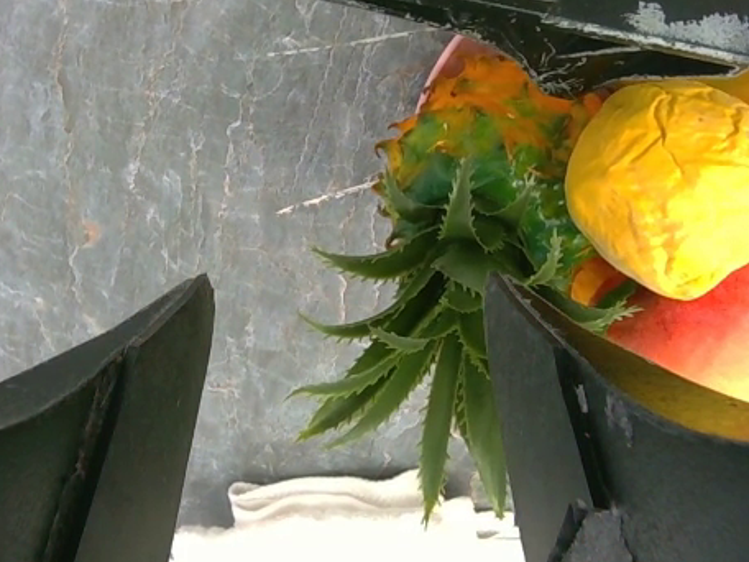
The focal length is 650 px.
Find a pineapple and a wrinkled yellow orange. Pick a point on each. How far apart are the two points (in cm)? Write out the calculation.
Pineapple: at (449, 237), depth: about 20.6 cm
Wrinkled yellow orange: at (682, 184), depth: about 17.3 cm
Gap in the image plane: about 6.0 cm
Depth gap = 20.6 - 17.3 = 3.3 cm
Straight-line distance = sqrt(gap in the image plane^2 + depth gap^2) = sqrt(6.0^2 + 3.3^2) = 6.8 cm
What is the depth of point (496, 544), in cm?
42.6
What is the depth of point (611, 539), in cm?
7.6
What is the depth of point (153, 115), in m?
0.379
